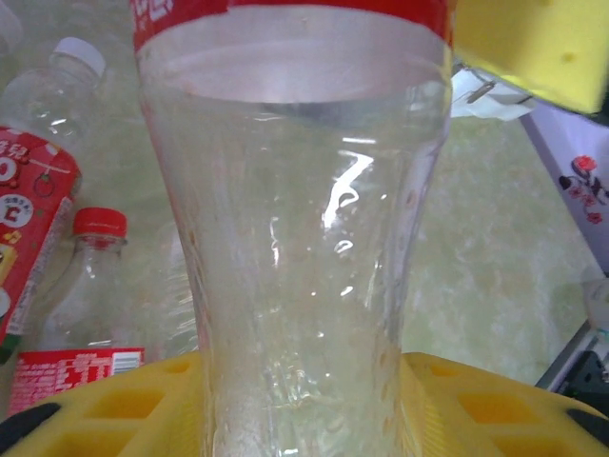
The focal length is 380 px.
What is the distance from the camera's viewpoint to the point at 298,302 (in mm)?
72

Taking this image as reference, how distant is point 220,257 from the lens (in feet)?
0.247

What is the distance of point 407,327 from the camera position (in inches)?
14.33

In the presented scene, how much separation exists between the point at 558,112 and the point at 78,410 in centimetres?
74.8

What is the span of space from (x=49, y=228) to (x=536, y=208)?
0.580m

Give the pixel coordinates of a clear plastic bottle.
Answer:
[296, 239]

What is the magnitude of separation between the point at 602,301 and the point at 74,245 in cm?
63.0

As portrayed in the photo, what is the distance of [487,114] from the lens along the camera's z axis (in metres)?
0.481

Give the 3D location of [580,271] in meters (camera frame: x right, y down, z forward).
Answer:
(0.405, 0.064, 0.543)

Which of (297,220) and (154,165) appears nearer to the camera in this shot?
(297,220)

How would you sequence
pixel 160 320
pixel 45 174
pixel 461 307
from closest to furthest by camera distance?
1. pixel 45 174
2. pixel 160 320
3. pixel 461 307

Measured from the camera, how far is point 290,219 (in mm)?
74

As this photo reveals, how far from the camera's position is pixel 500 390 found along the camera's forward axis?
6.6 centimetres

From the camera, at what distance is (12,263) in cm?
18.9

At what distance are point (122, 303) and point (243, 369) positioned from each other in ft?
0.701

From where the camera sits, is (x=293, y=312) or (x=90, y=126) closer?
(x=293, y=312)

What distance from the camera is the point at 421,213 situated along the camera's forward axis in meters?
0.406

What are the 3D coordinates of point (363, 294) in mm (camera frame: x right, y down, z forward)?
(12, 13, 76)
